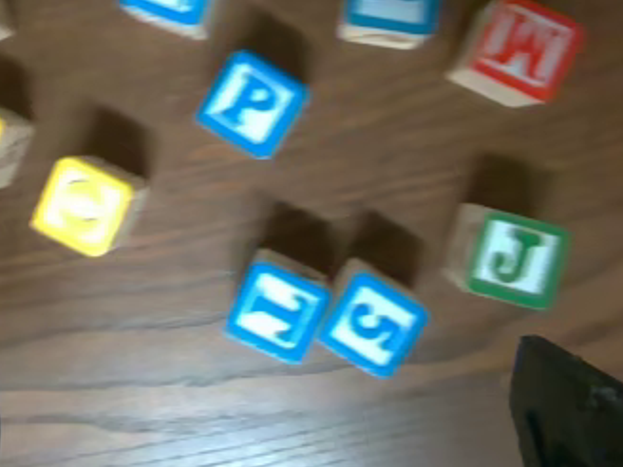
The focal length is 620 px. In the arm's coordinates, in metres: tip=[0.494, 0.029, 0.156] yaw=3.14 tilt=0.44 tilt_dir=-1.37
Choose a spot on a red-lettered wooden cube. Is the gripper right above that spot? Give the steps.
Red-lettered wooden cube: pixel (521, 42)
Spot straight below the gripper: (270, 276)
Error right in the image: about 0.087 m
Error up in the image: about 0.083 m
Image right, in the arm's axes = (cos(yaw), sin(yaw)) = (cos(3.14), sin(3.14)) = (-1.000, 0.002)
Image up, in the arm's axes = (-sin(yaw), cos(yaw)) = (-0.002, -1.000)
Move = error right * image right + error up * image up = 0.087 * (-1.000, 0.002) + 0.083 * (-0.002, -1.000) = (-0.087, -0.083) m
Goal = tip + move = (0.494, 0.029) + (-0.087, -0.083) = (0.407, -0.054) m
Length of the move = sqrt((-0.087)^2 + (-0.083)^2) = 0.120 m
Lined up (within 0.02 m)? 0.120 >= 0.02, so no
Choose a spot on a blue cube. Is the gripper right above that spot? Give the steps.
Blue cube: pixel (255, 99)
Spot straight below the gripper: (270, 276)
Error right in the image: about -0.005 m
Error up in the image: about 0.064 m
Image right, in the arm's axes = (cos(yaw), sin(yaw)) = (cos(3.14), sin(3.14)) = (-1.000, 0.002)
Image up, in the arm's axes = (-sin(yaw), cos(yaw)) = (-0.002, -1.000)
Move = error right * image right + error up * image up = -0.005 * (-1.000, 0.002) + 0.064 * (-0.002, -1.000) = (0.005, -0.064) m
Goal = tip + move = (0.494, 0.029) + (0.005, -0.064) = (0.499, -0.035) m
Length of the move = sqrt(0.005^2 + (-0.064)^2) = 0.064 m
Lined up (within 0.02 m)? 0.064 >= 0.02, so no
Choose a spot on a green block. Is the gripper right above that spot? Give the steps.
Green block: pixel (517, 257)
Spot straight below the gripper: (270, 276)
Error right in the image: about 0.087 m
Error up in the image: about 0.008 m
Image right, in the arm's axes = (cos(yaw), sin(yaw)) = (cos(3.14), sin(3.14)) = (-1.000, 0.002)
Image up, in the arm's axes = (-sin(yaw), cos(yaw)) = (-0.002, -1.000)
Move = error right * image right + error up * image up = 0.087 * (-1.000, 0.002) + 0.008 * (-0.002, -1.000) = (-0.087, -0.008) m
Goal = tip + move = (0.494, 0.029) + (-0.087, -0.008) = (0.407, 0.021) m
Length of the move = sqrt((-0.087)^2 + (-0.008)^2) = 0.087 m
Lined up (within 0.02 m)? 0.087 >= 0.02, so no
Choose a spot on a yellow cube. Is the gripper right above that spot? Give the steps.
Yellow cube: pixel (92, 198)
Spot straight below the gripper: (270, 276)
Error right in the image: about -0.066 m
Error up in the image: about 0.028 m
Image right, in the arm's axes = (cos(yaw), sin(yaw)) = (cos(3.14), sin(3.14)) = (-1.000, 0.002)
Image up, in the arm's axes = (-sin(yaw), cos(yaw)) = (-0.002, -1.000)
Move = error right * image right + error up * image up = -0.066 * (-1.000, 0.002) + 0.028 * (-0.002, -1.000) = (0.066, -0.028) m
Goal = tip + move = (0.494, 0.029) + (0.066, -0.028) = (0.560, 0.001) m
Length of the move = sqrt(0.066^2 + (-0.028)^2) = 0.072 m
Lined up (within 0.02 m)? 0.072 >= 0.02, so no
